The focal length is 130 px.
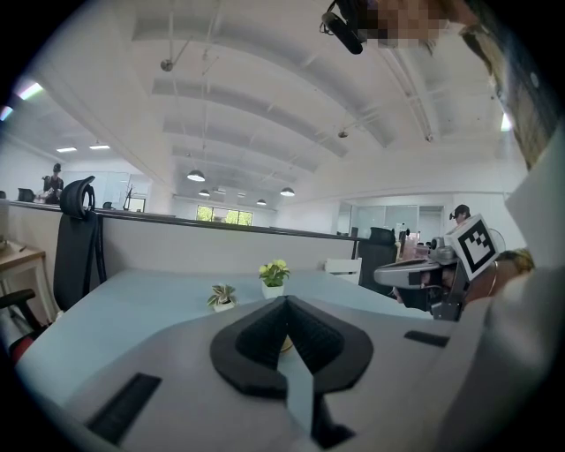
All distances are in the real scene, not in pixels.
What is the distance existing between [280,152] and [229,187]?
2.68 meters

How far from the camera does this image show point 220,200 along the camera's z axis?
5.32m

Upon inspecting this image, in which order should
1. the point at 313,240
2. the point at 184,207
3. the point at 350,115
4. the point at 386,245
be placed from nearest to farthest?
the point at 313,240, the point at 386,245, the point at 350,115, the point at 184,207

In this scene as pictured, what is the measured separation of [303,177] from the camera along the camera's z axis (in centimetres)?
547.1

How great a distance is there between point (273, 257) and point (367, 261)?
993mm

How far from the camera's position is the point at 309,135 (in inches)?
125.79

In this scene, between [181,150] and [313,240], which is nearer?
[313,240]

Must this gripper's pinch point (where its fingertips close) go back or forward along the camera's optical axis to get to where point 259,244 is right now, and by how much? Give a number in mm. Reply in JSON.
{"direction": "forward", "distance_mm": 629}

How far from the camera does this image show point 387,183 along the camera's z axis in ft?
9.38

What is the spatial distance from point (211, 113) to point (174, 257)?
12.717 ft

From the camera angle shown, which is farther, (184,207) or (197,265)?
(184,207)

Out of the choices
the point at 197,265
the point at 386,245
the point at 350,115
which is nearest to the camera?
the point at 197,265

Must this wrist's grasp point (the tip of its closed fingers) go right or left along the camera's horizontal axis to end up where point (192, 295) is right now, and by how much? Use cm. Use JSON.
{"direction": "left", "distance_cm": 34.3}

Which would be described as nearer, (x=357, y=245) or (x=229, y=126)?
(x=357, y=245)

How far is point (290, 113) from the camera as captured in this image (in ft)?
8.56

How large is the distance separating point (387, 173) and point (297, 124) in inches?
106.24

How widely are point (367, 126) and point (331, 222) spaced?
3.16 metres

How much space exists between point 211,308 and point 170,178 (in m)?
6.08

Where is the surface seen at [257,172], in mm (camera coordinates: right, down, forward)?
(-1079, -2187, 4959)

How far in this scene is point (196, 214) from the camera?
15.916ft

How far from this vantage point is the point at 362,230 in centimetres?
475.1

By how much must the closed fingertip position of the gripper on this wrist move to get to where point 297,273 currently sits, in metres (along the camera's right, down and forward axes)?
(0.077, 0.239, 0.718)

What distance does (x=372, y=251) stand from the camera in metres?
1.20

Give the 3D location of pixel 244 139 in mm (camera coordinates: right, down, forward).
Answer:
(-1231, -2702, 3502)

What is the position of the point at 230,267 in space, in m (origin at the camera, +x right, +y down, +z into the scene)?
(-0.286, 0.213, 0.661)

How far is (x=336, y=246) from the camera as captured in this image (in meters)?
1.07

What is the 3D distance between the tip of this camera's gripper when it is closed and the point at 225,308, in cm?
33.2
